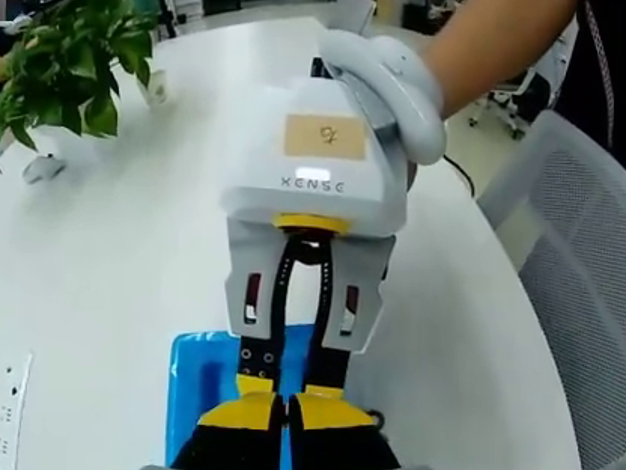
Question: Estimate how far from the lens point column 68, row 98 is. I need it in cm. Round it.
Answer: 35 centimeters

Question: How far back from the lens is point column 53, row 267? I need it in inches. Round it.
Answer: 13 inches

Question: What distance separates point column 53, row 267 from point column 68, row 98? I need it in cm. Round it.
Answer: 26 centimeters

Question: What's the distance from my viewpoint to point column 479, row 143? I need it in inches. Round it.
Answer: 72 inches

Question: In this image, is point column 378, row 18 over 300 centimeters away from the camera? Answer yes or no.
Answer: yes

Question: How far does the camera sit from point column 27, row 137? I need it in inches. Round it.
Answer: 14 inches

